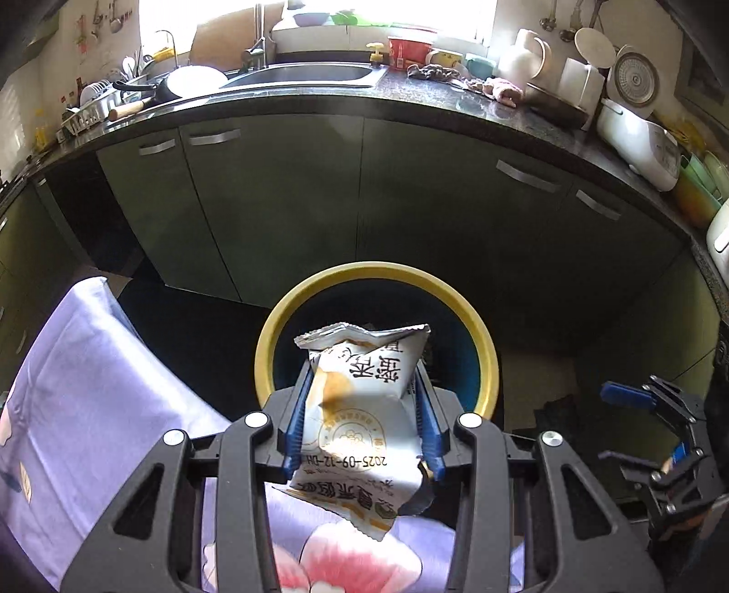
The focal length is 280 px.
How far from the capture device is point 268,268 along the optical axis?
0.76 metres

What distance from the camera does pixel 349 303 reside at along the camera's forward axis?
0.33 metres

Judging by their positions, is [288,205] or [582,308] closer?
[288,205]

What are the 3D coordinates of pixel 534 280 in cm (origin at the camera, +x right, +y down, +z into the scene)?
(43.3, -4.6, 61.0)

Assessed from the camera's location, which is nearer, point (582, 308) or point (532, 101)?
point (532, 101)

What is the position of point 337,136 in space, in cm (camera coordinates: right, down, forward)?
(-4.1, -27.8, 42.3)

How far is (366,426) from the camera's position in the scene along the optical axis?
83 mm

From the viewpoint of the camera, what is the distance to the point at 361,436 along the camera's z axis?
81mm

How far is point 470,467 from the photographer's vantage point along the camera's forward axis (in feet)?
0.21

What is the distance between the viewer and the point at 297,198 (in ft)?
1.80

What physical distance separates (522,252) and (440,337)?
1.244 ft

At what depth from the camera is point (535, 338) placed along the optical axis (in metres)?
0.83

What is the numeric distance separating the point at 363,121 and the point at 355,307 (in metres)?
0.31

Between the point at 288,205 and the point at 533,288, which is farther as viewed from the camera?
the point at 533,288

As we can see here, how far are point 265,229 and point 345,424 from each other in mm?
636

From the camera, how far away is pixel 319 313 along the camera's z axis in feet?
1.01

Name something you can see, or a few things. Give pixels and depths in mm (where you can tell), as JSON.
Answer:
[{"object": "yellow-rimmed trash bin", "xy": [378, 273], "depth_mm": 313}, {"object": "crumpled white snack wrapper", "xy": [360, 410], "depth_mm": 85}, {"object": "purple flowered tablecloth", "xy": [91, 387]}]

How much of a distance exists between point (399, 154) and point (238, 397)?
803mm
